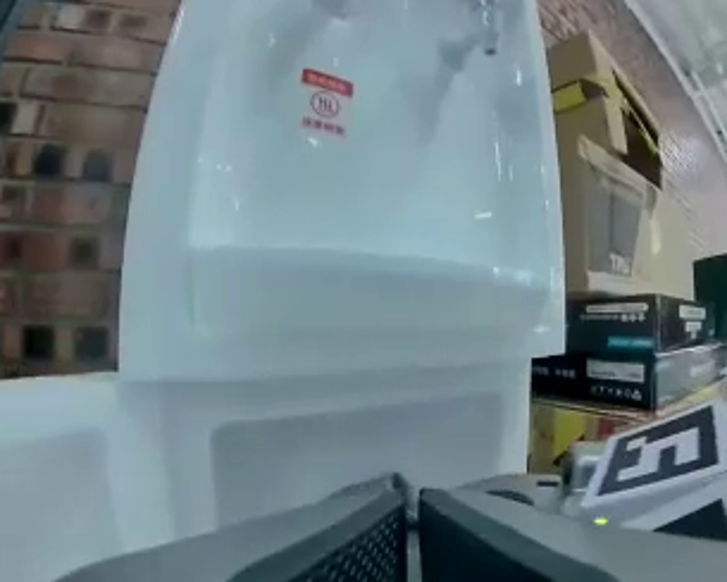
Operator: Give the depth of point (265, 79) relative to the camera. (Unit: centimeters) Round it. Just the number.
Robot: 18
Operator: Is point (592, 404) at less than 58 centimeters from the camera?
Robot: Yes
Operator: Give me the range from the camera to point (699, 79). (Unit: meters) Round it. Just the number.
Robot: 2.21
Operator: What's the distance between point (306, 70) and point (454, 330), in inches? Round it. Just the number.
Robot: 7
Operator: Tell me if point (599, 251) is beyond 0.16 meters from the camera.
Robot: Yes
